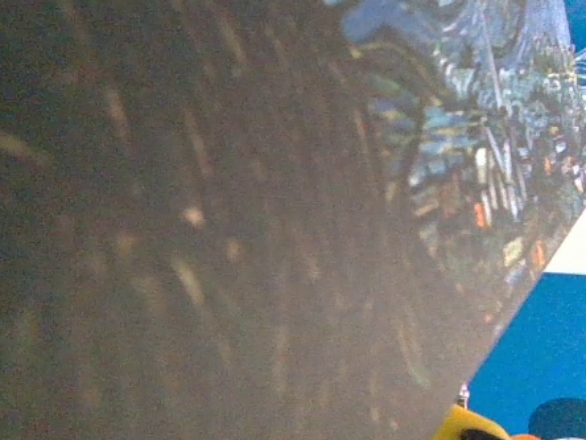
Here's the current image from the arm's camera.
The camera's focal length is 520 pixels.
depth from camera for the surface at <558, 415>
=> approximately 65.5 cm
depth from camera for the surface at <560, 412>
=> approximately 65.6 cm
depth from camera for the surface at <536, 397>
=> approximately 66.5 cm
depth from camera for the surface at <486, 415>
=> approximately 66.8 cm
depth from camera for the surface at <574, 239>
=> approximately 71.1 cm
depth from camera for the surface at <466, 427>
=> approximately 6.8 cm
